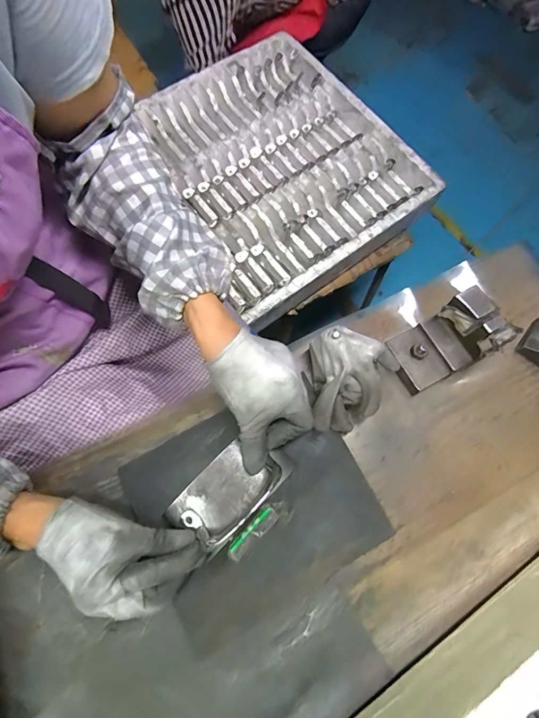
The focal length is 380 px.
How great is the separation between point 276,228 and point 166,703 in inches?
27.73

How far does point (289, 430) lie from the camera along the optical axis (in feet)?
1.13

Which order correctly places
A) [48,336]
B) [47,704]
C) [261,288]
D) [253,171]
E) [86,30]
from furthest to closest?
[253,171], [261,288], [48,336], [47,704], [86,30]

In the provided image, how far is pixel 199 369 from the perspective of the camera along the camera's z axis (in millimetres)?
541

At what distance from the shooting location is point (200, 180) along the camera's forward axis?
2.509ft

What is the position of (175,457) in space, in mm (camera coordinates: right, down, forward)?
(-93, 97, 373)

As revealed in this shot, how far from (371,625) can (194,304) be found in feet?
1.08

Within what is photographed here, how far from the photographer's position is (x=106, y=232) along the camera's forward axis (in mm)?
370

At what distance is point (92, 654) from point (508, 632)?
0.34 m

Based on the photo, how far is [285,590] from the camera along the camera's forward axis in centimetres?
33.9

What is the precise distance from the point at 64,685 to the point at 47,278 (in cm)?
37.2

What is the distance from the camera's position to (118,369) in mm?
469

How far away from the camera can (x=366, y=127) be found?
834 mm

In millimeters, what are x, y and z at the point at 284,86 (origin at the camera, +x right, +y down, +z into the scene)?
(34, -633, 875)

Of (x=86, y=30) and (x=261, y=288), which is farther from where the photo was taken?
(x=261, y=288)

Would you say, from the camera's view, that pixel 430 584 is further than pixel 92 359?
No

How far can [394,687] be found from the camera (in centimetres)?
30.8

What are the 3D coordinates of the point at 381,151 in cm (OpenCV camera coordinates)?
(24.0, -44.3, 80.6)

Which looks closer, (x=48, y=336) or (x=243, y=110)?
(x=48, y=336)

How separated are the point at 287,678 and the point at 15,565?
0.848 ft

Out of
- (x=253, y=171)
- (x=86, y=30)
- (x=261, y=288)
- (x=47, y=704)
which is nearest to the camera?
(x=86, y=30)

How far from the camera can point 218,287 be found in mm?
348

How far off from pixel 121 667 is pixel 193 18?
1.12 metres
